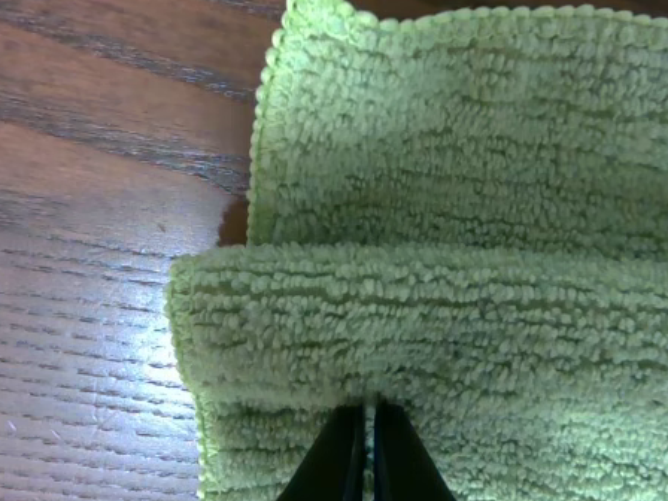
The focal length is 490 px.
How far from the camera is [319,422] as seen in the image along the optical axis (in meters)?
0.09

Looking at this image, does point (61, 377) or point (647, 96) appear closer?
point (647, 96)

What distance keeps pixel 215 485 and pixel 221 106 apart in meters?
0.07

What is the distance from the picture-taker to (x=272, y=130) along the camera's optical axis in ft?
0.27

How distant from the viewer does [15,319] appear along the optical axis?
0.316 ft

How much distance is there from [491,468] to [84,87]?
0.10 metres

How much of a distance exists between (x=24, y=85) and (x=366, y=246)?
0.07 meters

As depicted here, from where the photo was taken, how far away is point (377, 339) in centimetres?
8.1

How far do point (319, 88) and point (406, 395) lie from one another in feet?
0.18

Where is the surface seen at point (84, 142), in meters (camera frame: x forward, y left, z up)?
(0.088, 0.044, 0.019)

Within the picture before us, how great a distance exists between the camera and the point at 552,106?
0.259 feet

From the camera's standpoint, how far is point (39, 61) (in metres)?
0.09

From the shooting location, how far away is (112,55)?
0.278 ft

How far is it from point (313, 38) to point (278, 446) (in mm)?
72

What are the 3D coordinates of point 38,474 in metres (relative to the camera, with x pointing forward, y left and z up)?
(0.105, 0.062, -0.047)

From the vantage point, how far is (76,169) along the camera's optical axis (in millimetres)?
89

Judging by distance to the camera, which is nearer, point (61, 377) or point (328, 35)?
point (328, 35)

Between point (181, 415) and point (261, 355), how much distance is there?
3.1 cm

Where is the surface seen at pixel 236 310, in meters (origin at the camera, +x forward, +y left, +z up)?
(0.081, 0.016, -0.010)

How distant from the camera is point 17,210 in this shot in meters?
0.09
